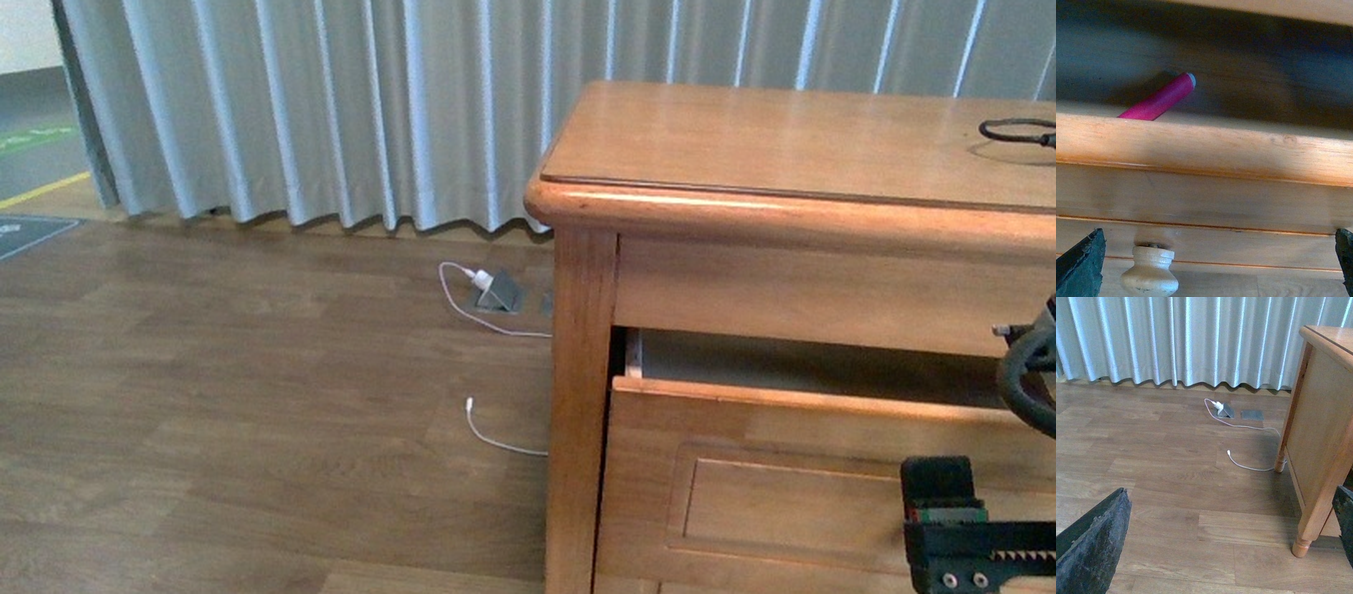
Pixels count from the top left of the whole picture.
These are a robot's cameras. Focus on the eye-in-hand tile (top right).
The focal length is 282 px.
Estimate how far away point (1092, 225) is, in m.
0.103
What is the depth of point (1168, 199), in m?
0.080
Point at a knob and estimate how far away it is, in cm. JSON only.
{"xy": [1150, 272], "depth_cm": 10.8}
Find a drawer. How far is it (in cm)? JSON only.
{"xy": [1193, 151], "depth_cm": 6.6}
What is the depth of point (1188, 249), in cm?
12.2
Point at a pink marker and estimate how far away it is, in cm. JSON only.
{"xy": [1159, 98], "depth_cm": 18.7}
